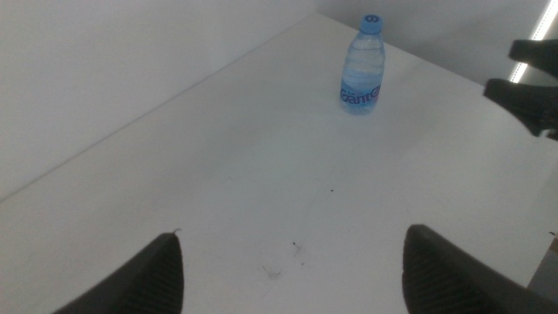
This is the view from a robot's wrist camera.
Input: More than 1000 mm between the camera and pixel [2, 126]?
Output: No
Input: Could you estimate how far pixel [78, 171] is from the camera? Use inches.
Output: 24.2 in
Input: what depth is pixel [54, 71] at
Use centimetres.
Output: 53.5 cm
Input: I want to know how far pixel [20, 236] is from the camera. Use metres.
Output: 0.543 m
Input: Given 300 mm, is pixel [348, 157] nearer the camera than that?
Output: No
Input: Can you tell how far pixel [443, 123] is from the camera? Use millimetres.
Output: 658 mm
